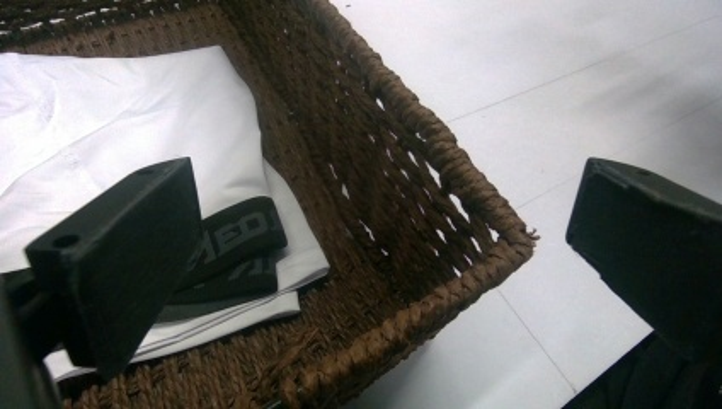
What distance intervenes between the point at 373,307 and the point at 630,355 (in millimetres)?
158

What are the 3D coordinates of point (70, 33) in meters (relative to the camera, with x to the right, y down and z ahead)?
(-0.247, -0.146, 0.312)

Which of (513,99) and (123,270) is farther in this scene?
(513,99)

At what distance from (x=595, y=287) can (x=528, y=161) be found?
105mm

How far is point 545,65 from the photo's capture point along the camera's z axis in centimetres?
36.4

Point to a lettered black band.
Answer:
[242, 234]

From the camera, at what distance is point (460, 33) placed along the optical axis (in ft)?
1.242

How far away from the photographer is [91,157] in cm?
23.1

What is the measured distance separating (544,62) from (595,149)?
11.3 centimetres

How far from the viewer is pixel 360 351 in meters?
0.087

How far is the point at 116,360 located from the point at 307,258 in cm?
15.0

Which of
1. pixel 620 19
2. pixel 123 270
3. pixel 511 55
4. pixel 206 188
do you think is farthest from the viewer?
pixel 620 19

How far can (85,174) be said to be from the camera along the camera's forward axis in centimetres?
22.4

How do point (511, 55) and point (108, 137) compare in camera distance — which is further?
point (511, 55)

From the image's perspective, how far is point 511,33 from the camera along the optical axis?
1.269 feet

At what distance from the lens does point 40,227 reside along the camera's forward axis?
0.653 feet

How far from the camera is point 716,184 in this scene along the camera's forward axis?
0.301m

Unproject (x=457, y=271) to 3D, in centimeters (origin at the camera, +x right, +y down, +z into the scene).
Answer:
(4.0, 2.8, 15.2)

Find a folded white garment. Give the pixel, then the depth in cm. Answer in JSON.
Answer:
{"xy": [109, 120], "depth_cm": 25.2}
